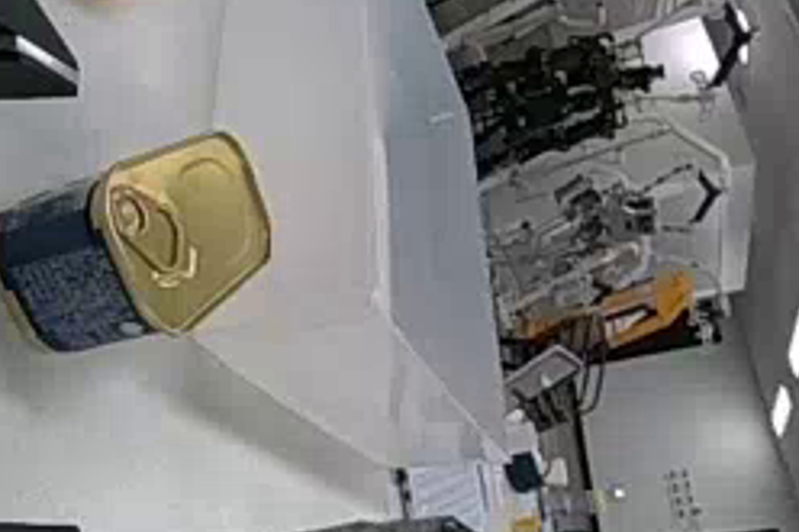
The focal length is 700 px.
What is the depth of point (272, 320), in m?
0.292
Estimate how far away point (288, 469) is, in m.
0.366
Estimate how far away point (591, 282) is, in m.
4.744
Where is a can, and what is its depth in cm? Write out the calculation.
Position in the image: (117, 256)
Opposite edges: (103, 176), (165, 332)
Size in pixels = sqrt((165 - 103)^2 + (332 - 176)^2) = 168 px
Real size ≈ 4.9 cm
Depth = focal length * real size / size in pixels = 700 * 4.9 / 168 = 20.4 cm
